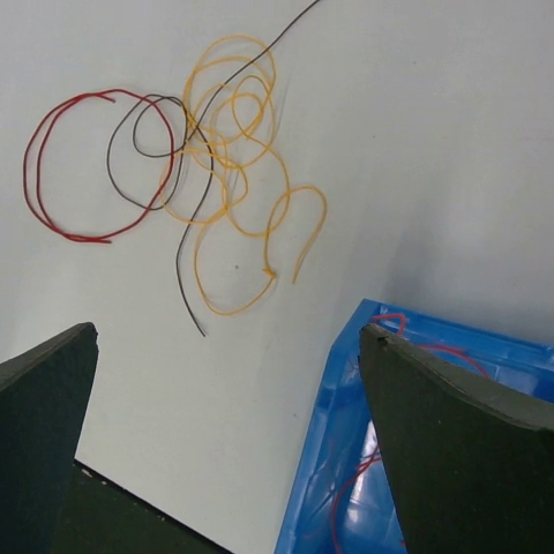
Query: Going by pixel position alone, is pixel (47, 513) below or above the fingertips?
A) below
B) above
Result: A)
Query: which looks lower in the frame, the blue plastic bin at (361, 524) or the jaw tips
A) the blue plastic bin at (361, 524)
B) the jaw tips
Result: A)
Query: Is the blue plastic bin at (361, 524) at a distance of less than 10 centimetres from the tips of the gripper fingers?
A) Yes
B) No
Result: B)
